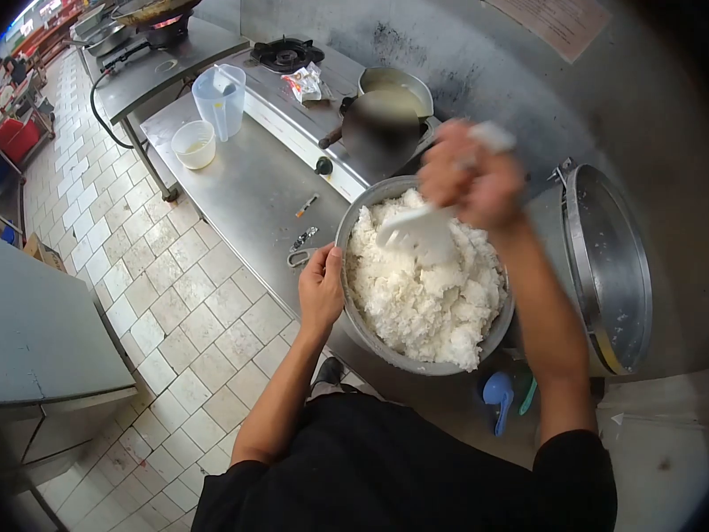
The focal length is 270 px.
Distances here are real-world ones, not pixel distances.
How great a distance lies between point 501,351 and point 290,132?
78.0cm

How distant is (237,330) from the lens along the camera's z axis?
4.190 ft

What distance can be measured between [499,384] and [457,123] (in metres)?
0.684

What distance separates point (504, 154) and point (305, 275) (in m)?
0.293

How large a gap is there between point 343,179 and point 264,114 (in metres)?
0.298

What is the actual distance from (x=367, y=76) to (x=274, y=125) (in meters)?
0.278

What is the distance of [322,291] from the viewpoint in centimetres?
36.2

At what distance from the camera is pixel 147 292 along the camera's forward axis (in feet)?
3.930

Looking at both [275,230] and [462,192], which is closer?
[462,192]

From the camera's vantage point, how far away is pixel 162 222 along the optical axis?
132.3 centimetres

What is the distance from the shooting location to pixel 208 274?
132.0cm

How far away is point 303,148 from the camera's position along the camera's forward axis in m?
0.632

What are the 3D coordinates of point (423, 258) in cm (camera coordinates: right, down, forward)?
(10.2, -1.2, 39.4)

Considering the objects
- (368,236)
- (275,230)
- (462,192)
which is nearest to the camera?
(462,192)

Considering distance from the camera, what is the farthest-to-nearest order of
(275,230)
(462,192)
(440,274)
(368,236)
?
(275,230)
(368,236)
(440,274)
(462,192)

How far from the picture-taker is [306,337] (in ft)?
1.193

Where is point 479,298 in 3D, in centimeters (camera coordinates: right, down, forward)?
(19.0, 4.9, 38.2)

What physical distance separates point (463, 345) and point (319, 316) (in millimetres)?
216

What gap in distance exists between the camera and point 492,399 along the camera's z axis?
0.599 m

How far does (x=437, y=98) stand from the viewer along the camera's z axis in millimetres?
716

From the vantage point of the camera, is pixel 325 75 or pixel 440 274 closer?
pixel 440 274

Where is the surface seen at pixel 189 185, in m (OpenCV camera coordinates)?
(-0.452, -0.219, 0.623)

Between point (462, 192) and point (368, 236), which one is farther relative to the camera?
point (368, 236)
